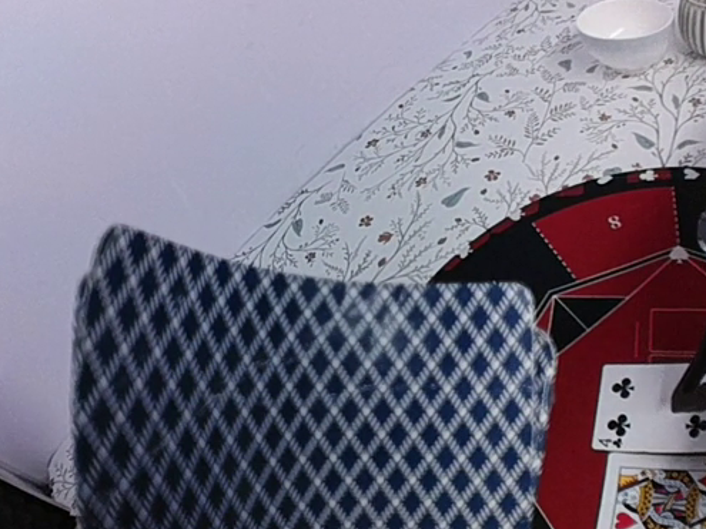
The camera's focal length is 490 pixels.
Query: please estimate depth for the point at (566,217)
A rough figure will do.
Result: It's about 16in away.
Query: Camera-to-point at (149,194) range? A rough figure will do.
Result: The camera is 20in from the point at (149,194).
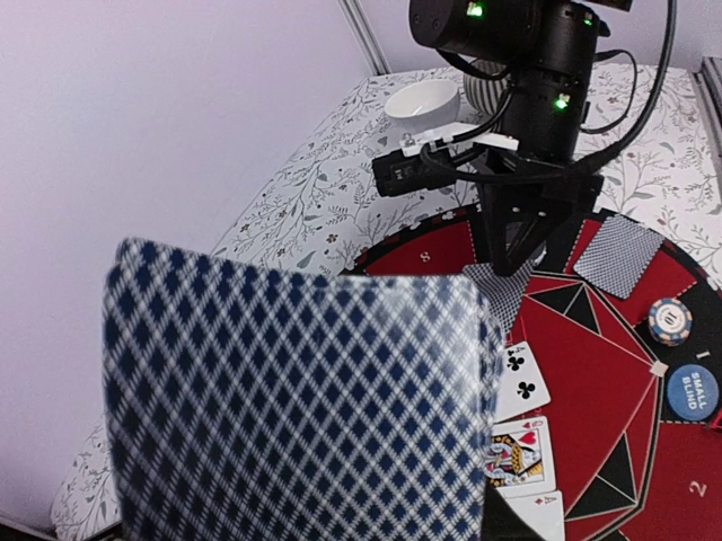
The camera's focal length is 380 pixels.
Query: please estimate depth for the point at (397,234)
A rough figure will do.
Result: It's about 18in away.
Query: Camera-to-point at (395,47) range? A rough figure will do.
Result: The camera is 32in from the point at (395,47).
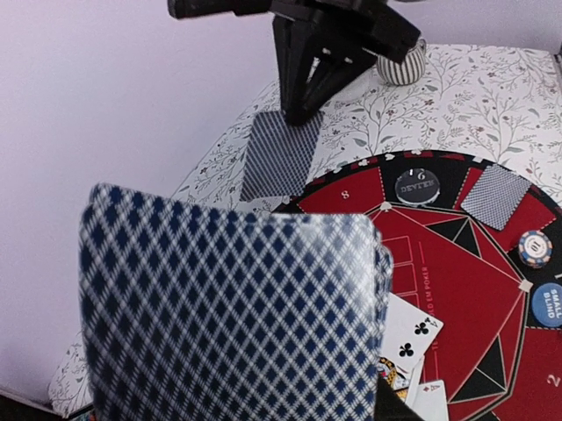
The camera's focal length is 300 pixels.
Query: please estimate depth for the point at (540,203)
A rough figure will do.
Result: It's about 11in away.
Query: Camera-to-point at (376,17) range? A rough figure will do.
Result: The camera is 5in from the point at (376,17).
